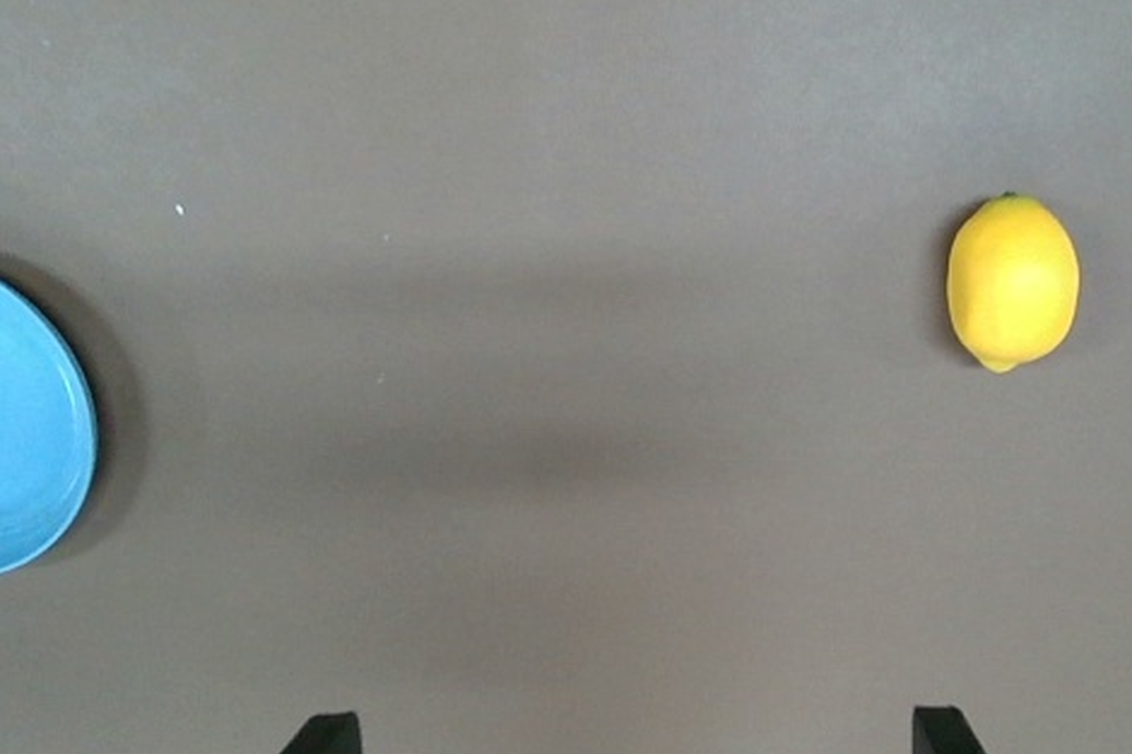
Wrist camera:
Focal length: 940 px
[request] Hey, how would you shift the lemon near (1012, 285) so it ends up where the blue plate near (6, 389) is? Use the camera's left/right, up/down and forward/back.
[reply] left 56.1 cm / down 5.2 cm / forward 7.7 cm
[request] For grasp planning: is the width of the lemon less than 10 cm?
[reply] yes
